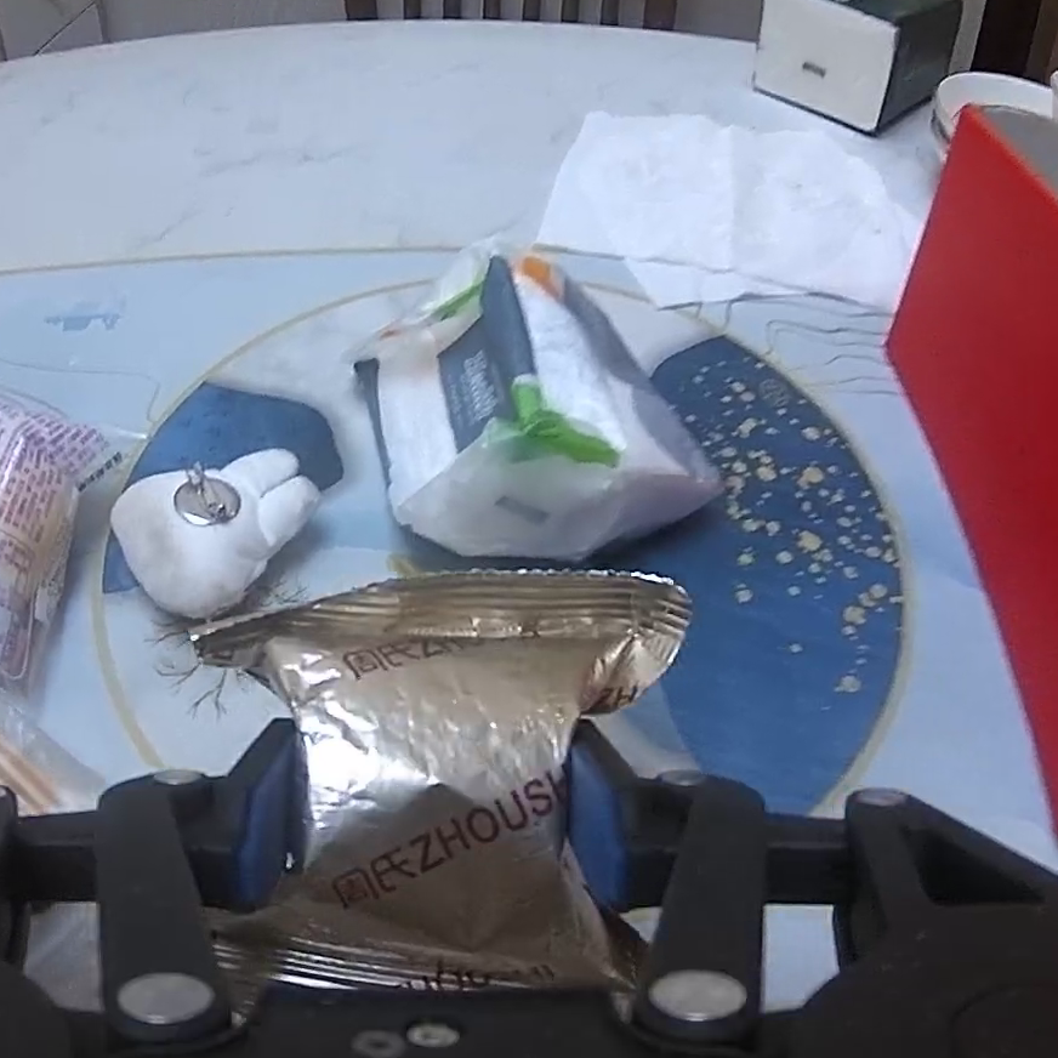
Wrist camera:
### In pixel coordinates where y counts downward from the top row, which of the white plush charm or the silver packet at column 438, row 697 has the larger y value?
The silver packet.

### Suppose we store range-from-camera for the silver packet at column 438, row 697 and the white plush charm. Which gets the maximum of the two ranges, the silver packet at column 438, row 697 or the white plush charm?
The white plush charm.

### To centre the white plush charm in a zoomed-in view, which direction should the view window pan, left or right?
Left.

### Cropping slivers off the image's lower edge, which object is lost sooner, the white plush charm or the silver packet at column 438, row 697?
The silver packet.

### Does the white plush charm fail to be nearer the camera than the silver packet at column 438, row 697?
Yes.

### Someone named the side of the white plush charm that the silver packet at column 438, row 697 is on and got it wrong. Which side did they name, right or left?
Left.

